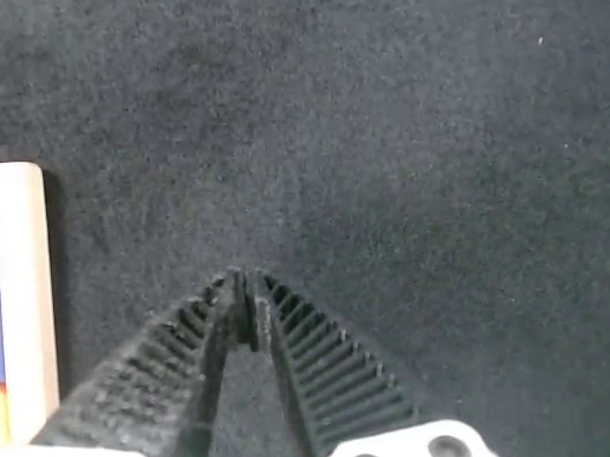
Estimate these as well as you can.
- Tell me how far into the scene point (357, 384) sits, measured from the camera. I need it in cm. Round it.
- Close to 9 centimeters.
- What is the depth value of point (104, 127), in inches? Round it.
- The depth is 6 inches.
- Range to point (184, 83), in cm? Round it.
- Approximately 15 centimeters.
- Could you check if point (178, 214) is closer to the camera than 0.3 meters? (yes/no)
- Yes.
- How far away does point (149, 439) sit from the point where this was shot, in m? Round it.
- 0.08 meters from the camera.
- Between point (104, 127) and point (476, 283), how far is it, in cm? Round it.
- It comes to 12 centimeters.
